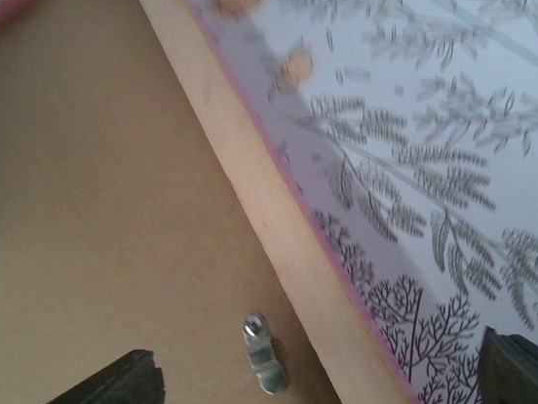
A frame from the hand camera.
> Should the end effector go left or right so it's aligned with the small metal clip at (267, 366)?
I'd say left.
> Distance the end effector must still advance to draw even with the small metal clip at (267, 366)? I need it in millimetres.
19 millimetres in the pointing direction.
